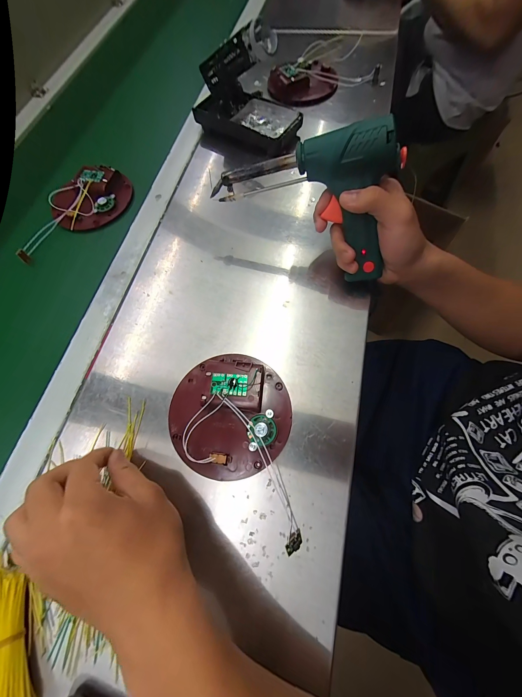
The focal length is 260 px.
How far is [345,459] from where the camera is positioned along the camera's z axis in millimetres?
246

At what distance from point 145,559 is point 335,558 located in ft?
0.511

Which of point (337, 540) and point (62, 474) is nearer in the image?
point (62, 474)

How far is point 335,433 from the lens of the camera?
0.254 m

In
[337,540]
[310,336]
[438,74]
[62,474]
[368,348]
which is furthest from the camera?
[438,74]

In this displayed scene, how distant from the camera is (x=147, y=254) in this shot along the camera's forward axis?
0.354m

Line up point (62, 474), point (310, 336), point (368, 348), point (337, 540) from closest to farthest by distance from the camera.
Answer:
point (62, 474) < point (337, 540) < point (310, 336) < point (368, 348)

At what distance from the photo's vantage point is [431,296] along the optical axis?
321mm

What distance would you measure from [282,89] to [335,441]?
0.587 m

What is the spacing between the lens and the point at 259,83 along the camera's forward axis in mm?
489

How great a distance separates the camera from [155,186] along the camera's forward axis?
1.312 feet

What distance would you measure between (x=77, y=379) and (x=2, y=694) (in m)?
0.241

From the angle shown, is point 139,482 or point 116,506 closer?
point 116,506

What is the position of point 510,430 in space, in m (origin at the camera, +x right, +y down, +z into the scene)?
(0.273, 0.089, 0.285)

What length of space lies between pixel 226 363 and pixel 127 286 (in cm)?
18.0

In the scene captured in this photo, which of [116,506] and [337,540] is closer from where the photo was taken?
[116,506]

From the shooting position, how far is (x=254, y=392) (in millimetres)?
253

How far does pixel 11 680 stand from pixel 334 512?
0.276m

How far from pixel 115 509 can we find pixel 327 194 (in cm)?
33.0

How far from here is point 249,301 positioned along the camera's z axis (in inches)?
12.38

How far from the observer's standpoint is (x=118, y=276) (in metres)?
0.340

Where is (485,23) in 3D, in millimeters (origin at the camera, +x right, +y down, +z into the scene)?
(420, -605, 486)

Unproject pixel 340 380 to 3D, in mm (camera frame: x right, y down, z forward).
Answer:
(84, 34, 276)
